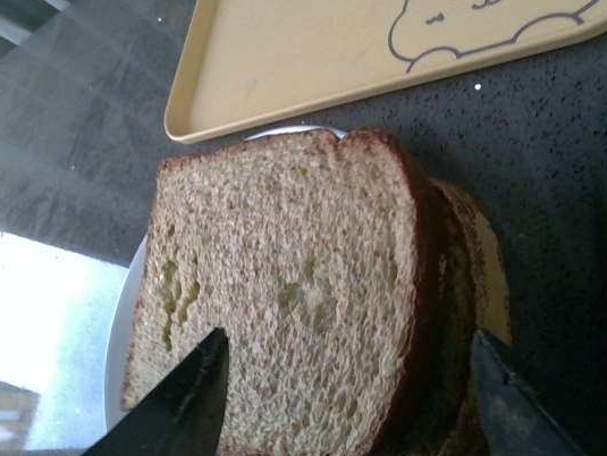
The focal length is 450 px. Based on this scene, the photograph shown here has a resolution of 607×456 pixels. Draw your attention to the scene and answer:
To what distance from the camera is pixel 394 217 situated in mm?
120

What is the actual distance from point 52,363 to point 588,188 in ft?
1.251

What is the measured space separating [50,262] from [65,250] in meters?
0.025

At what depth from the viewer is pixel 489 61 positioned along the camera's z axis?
0.670 ft

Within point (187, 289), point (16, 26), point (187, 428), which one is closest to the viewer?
point (187, 428)

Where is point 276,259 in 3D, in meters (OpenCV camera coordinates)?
(-0.009, 0.010, 0.144)

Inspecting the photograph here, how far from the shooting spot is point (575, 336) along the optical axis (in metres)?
0.149

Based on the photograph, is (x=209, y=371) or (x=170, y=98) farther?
(x=170, y=98)

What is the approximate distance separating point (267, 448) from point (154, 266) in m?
0.094

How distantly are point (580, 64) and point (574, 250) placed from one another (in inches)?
3.12

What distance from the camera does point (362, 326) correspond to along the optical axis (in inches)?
4.55

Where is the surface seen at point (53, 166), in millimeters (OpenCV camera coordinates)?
(-272, -67, 495)

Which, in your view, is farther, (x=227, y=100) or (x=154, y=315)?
(x=227, y=100)

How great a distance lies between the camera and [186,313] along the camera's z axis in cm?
17.2

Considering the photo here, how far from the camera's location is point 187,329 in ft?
0.557

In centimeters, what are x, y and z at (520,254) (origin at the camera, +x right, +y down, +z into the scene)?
(8.2, 1.0, 17.0)

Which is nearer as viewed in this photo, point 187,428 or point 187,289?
point 187,428

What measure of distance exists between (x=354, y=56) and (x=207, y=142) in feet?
0.407

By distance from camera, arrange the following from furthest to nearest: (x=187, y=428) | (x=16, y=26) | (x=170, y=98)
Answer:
(x=16, y=26)
(x=170, y=98)
(x=187, y=428)

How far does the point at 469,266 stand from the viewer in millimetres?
120

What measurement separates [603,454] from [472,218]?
7.6cm

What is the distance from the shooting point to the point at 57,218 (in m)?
0.443

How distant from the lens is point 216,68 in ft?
1.155
